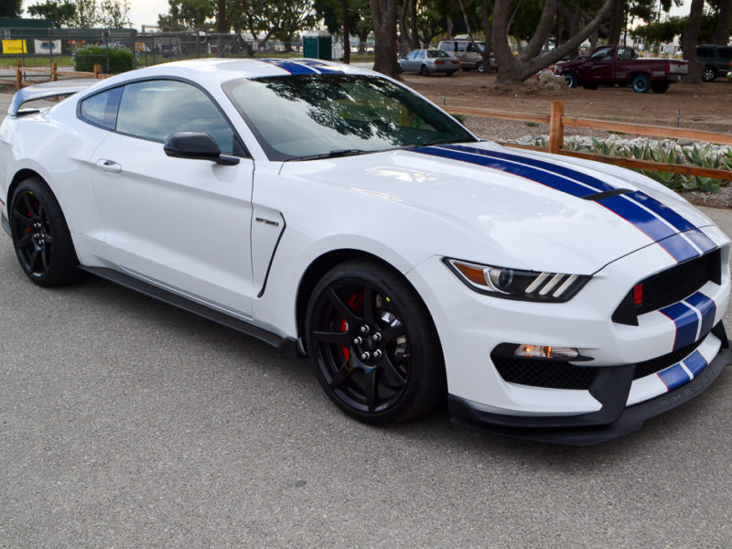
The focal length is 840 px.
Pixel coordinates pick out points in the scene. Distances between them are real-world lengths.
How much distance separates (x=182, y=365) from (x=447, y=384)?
68.0 inches

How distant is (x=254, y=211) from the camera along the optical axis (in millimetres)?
4026

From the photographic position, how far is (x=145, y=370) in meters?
4.45

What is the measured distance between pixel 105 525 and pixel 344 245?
57.4 inches

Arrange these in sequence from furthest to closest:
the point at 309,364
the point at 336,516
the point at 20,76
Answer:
the point at 20,76, the point at 309,364, the point at 336,516

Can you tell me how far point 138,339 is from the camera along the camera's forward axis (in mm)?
4925

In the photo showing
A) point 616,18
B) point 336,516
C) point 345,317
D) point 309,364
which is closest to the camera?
point 336,516

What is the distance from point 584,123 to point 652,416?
22.8ft

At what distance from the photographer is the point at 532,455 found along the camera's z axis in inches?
138

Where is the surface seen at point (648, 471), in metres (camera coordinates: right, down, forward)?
(1.13, 0.79, 3.34)

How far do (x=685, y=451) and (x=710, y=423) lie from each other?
34 centimetres

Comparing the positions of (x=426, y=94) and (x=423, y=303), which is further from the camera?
(x=426, y=94)

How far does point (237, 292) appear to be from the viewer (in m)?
4.18

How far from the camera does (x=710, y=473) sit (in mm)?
3315

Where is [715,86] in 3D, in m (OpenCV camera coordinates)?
(13.82, -7.45, 33.05)

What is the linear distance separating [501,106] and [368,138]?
66.3 ft

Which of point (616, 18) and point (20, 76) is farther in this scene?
point (616, 18)

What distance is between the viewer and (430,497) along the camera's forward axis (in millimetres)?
3184

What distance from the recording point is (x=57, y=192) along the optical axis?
17.6 feet

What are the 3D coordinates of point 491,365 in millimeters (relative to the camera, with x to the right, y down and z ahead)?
(488, 353, 3243)

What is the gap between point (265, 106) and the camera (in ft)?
14.4

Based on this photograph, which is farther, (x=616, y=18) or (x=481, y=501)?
(x=616, y=18)

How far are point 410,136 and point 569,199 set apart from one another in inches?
52.1
